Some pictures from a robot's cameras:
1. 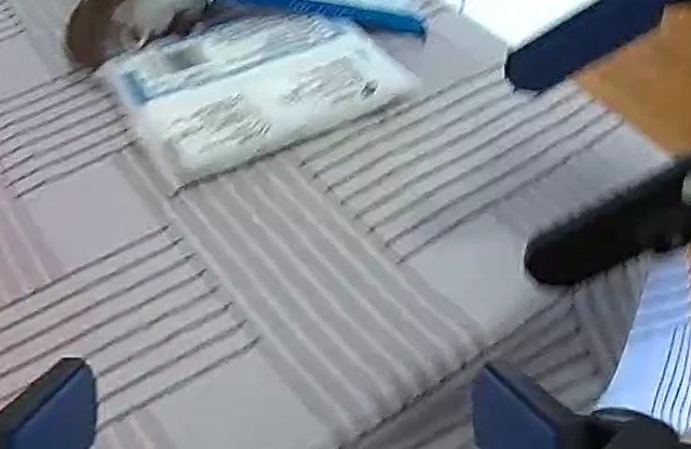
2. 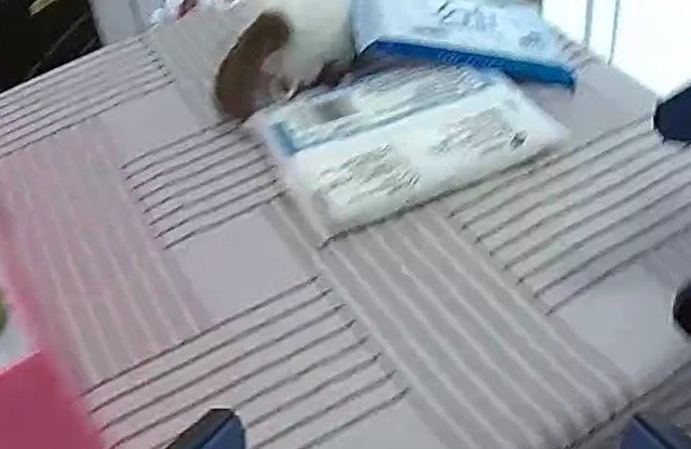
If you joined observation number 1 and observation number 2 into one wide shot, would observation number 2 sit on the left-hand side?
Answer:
Yes
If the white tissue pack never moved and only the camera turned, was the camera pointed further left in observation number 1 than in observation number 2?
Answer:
No
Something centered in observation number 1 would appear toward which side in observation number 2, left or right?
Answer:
Right
